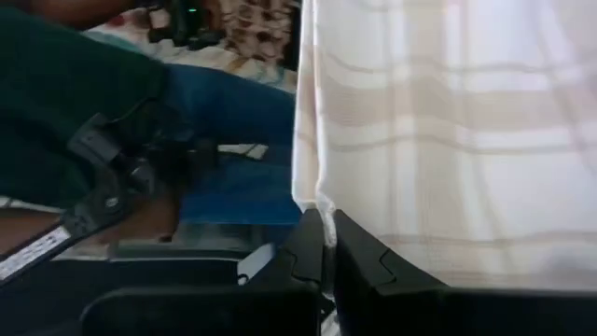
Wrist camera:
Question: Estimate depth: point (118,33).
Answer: 1.48m

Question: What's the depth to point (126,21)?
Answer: 1.51m

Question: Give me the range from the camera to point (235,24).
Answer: 1.86m

